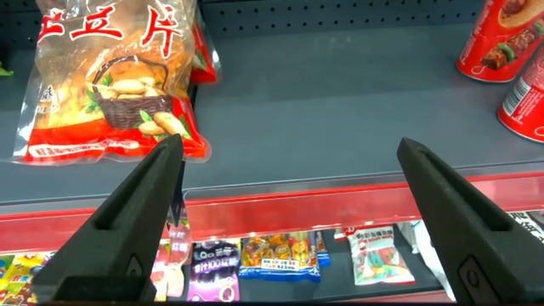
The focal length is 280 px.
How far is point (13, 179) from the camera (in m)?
0.240
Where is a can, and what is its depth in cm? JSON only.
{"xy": [505, 38], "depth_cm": 30.2}
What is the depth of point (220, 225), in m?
0.235
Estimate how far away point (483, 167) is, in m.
0.244
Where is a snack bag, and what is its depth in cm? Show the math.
Pixel: (278, 255)
Opposite edges: (243, 255), (316, 257)
Apparent size = √((316 − 243)² + (257 − 255)²) = 73 px
Actual size ≈ 14.6 cm
Depth = focal length × actual size / apparent size = 280 × 14.6 / 73 = 56.0 cm
